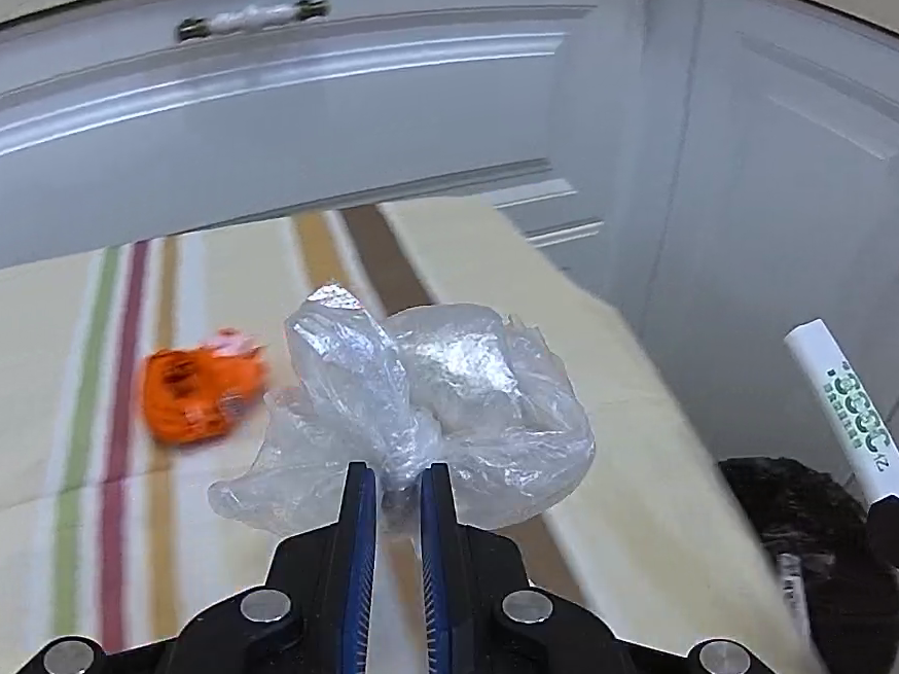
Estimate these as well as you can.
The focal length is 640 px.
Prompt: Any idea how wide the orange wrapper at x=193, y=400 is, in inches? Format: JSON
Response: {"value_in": 1.5}

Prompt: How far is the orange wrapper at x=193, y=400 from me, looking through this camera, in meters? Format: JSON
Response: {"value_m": 0.249}

